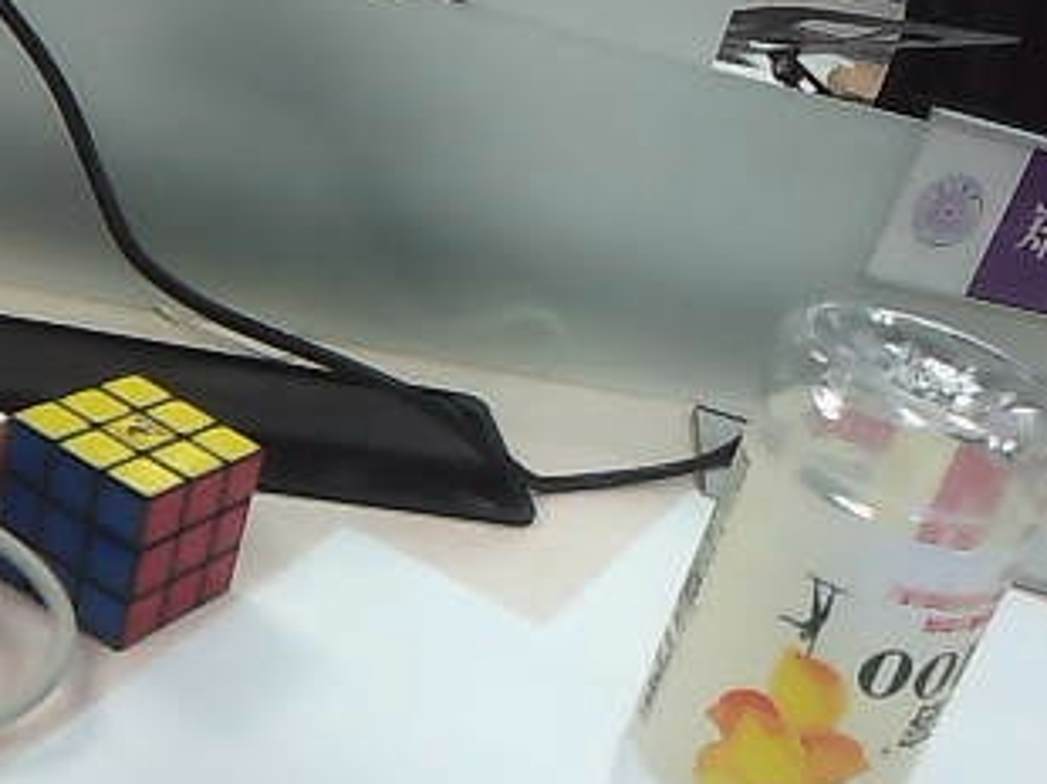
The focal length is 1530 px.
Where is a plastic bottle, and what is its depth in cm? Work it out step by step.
Location: (906, 454)
Endpoints: (662, 643), (909, 767)
Size in the image = √((909 - 662)² + (767 - 643)²) = 276 px
Physical size ≈ 5.9 cm
Distance = focal length · physical size / size in the image = 1530 · 5.9 / 276 = 32.7 cm
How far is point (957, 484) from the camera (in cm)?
30.0
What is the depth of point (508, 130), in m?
0.691
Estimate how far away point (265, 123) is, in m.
0.665
